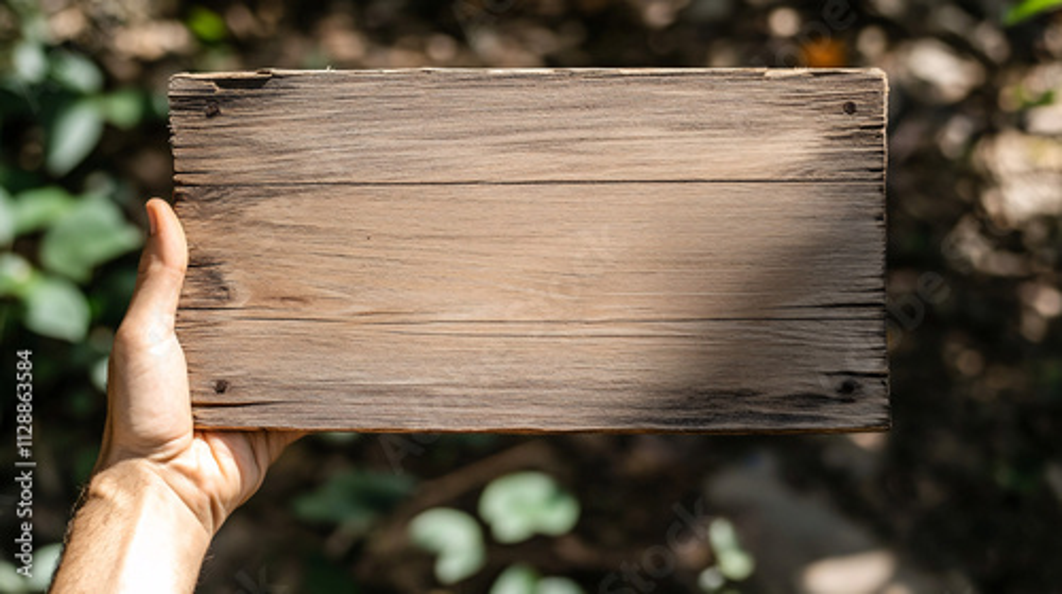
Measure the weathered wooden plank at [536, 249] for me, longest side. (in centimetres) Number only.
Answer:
36.5
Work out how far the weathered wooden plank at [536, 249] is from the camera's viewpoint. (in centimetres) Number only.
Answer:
57.6
